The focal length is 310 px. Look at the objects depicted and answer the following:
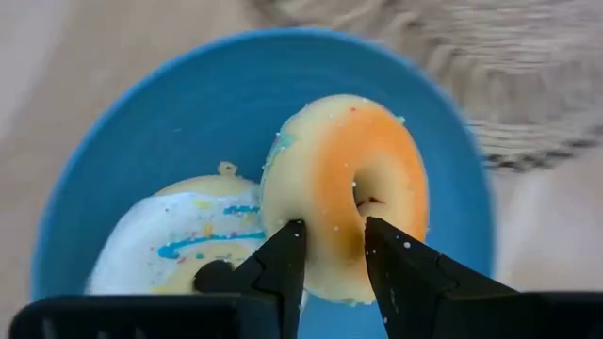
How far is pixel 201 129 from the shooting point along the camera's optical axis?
126 mm

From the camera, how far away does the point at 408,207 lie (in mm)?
131

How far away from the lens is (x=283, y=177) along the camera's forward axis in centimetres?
11.5

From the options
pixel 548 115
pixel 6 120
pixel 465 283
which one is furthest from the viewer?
pixel 548 115

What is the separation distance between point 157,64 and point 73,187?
59 mm

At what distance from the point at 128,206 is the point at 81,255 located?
0.082 ft

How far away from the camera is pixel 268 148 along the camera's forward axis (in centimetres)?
13.8

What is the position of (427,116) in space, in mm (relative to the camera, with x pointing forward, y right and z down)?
(161, 65, -30)

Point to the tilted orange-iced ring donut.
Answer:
(344,192)

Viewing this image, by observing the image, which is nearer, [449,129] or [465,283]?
[465,283]

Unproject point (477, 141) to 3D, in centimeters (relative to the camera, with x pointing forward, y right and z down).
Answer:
(17.4, 9.9, -1.8)

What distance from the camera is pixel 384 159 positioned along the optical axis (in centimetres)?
12.7

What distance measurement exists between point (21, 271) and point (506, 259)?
0.253m

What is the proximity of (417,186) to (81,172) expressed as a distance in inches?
5.47

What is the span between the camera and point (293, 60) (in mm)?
138

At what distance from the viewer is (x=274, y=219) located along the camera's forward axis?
4.63 inches

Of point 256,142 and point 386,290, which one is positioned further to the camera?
point 256,142

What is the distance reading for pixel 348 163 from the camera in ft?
0.389
